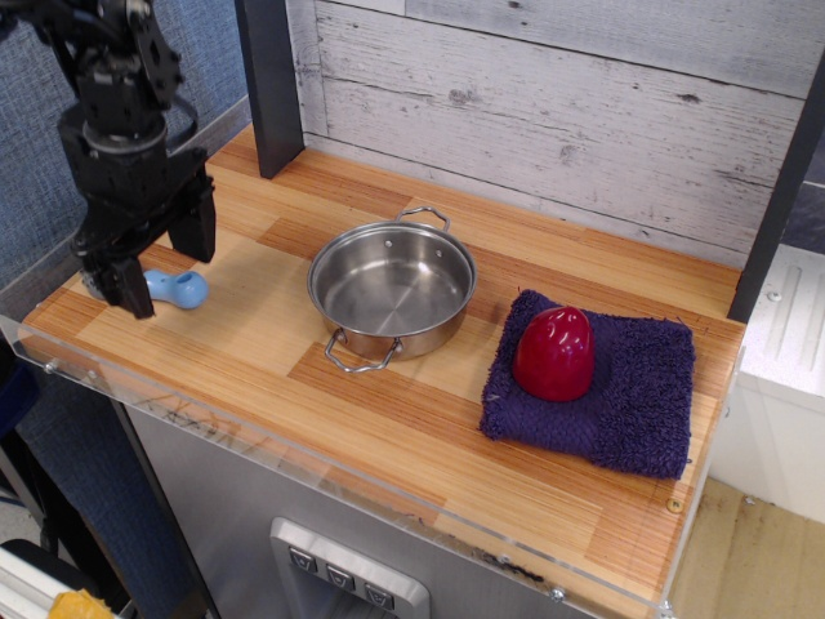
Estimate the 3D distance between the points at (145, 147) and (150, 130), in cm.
1.0
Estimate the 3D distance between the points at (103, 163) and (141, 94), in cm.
4.7
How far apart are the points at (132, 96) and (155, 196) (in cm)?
6.4
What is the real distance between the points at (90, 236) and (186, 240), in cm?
8.5
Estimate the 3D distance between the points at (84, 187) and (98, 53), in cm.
7.9
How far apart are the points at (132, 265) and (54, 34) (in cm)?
12.0
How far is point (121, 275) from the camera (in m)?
0.415
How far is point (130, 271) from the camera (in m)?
0.419
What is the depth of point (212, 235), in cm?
47.9
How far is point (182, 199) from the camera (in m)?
0.455
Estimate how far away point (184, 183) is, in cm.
45.4
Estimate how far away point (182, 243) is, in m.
0.487
